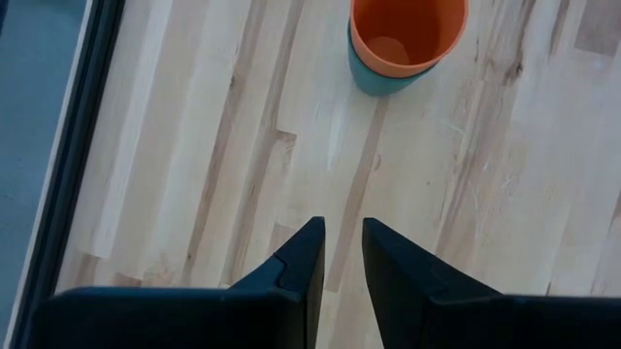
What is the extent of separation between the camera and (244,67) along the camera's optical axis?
351 millimetres

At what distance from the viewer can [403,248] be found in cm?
7.9

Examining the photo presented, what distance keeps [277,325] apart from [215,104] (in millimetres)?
350

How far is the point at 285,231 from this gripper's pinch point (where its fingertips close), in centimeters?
24.9

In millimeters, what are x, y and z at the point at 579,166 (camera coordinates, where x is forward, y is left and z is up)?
(335, -287, 13)

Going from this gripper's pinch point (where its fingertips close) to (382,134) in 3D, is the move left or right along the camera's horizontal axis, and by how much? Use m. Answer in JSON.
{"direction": "right", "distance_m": 0.066}

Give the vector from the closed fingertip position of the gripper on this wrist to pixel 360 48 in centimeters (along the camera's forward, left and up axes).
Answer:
(11.2, -2.3, 11.1)

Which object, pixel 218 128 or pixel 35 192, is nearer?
pixel 218 128

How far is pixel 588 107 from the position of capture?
33.3cm

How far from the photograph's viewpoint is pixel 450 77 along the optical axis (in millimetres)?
340

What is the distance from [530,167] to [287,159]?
26.4 centimetres

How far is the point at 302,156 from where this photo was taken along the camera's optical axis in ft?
1.147

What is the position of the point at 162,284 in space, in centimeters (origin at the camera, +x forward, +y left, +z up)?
(36.1, 17.4, -12.3)

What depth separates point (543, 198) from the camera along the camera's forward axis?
0.337 meters

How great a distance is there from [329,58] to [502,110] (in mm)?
196

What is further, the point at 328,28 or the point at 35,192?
the point at 35,192

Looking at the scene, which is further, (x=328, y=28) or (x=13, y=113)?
(x=13, y=113)

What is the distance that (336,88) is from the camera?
0.346 meters

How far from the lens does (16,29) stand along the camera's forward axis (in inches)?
48.01

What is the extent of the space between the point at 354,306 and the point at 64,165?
36.4 cm

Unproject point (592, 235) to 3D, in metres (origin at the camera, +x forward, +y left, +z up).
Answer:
(0.336, -0.302, -0.062)

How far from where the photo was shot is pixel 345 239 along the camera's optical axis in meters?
0.349

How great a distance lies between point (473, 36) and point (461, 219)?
0.200m

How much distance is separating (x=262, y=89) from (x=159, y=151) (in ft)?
0.452

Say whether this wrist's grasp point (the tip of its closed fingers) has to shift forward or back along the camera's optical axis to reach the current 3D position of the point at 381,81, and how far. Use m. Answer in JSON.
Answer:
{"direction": "forward", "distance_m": 0.158}
